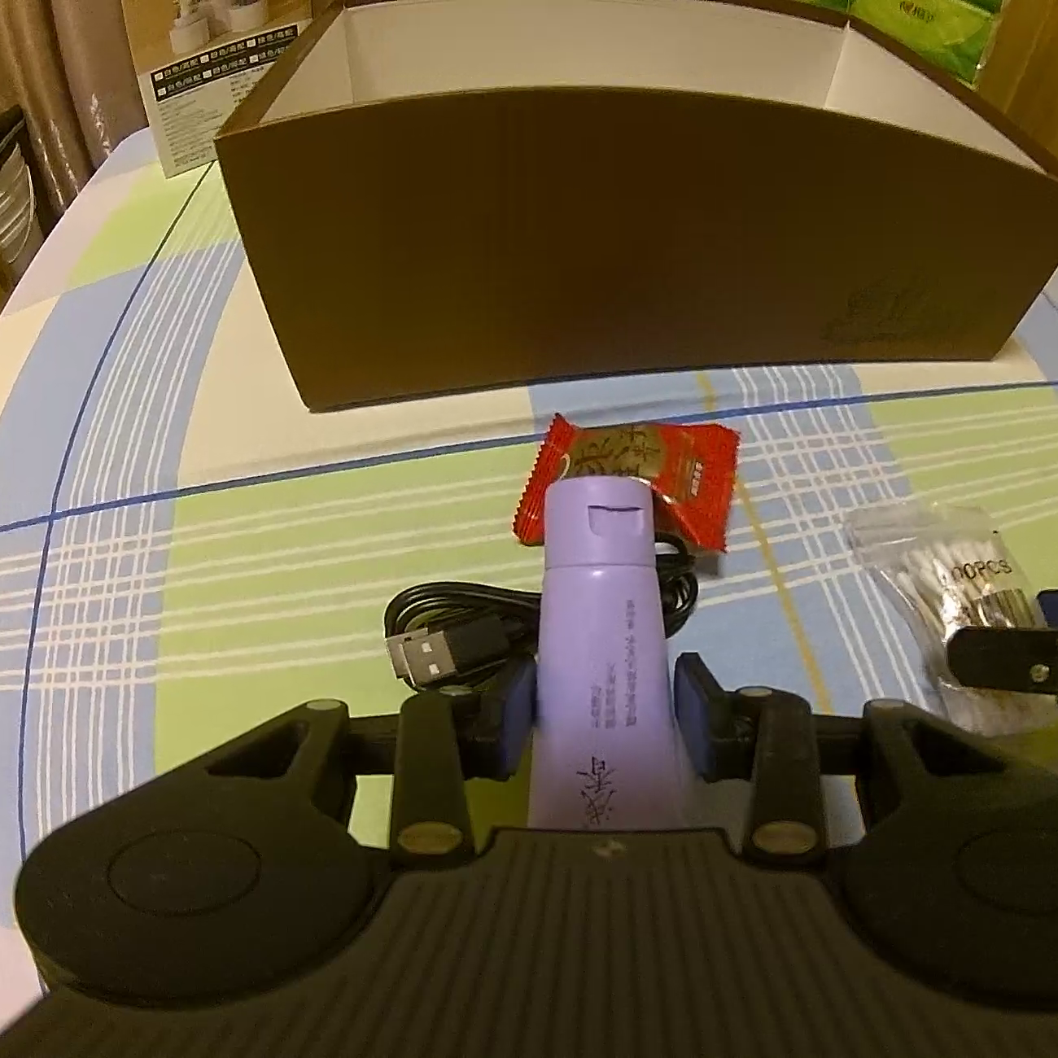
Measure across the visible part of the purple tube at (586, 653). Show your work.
Real size ≈ 3.1 cm
Endpoints: (537, 653), (668, 653)
Size in pixels = 668 - 537 = 131 px
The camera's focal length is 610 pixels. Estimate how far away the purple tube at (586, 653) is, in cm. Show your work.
Depth = focal length × real size / size in pixels = 610 × 3.1 / 131 = 14.4 cm
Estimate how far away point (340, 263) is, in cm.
16.3
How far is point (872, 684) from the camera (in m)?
0.186
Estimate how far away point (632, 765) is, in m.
0.124
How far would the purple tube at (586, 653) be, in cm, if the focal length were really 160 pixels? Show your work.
Depth = focal length × real size / size in pixels = 160 × 3.1 / 131 = 3.8 cm
